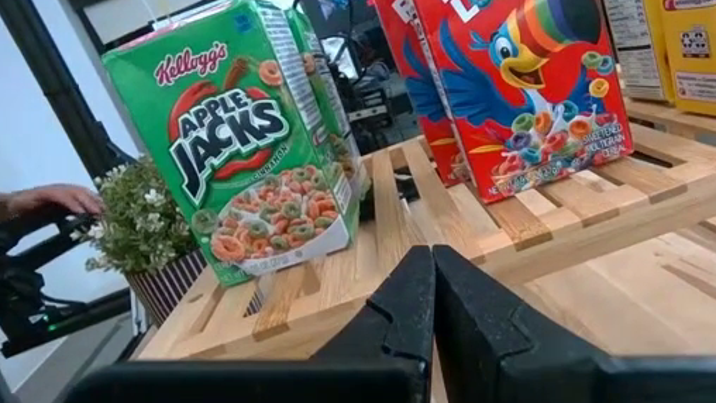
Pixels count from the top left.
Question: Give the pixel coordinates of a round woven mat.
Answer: I can't tell, because I don't see any round woven mat.

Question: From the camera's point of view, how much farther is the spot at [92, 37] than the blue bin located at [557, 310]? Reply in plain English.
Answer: I can't tell, because I don't see any blue bin.

